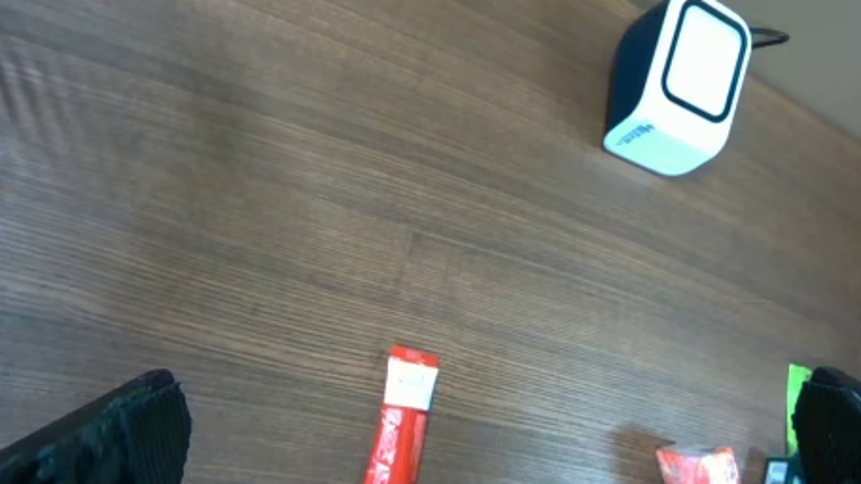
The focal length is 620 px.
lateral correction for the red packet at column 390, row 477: left 58 mm
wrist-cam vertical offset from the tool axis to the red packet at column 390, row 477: down 226 mm
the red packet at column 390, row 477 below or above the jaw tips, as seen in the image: below
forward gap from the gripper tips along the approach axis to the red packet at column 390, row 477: 165 mm
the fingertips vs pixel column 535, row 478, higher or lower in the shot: higher
